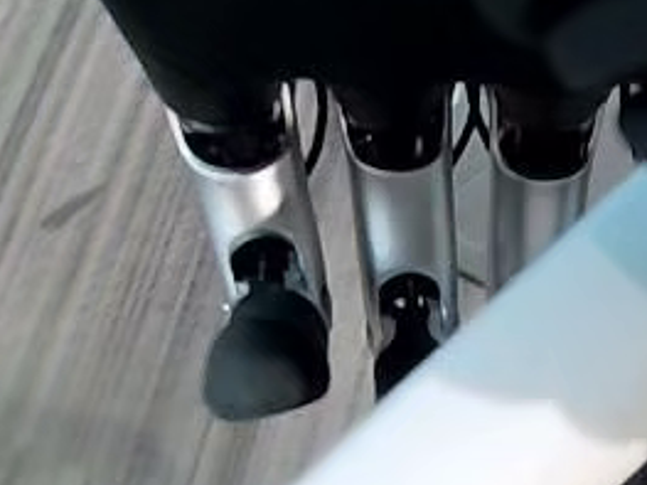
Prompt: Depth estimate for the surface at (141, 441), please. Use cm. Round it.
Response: 61

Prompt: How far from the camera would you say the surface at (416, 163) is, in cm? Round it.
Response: 14

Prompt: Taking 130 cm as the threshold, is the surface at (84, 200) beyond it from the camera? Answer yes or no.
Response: no

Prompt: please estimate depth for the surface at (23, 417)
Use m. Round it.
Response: 0.59

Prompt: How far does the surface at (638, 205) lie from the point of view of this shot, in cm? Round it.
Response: 9

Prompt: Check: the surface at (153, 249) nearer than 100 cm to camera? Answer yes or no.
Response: yes

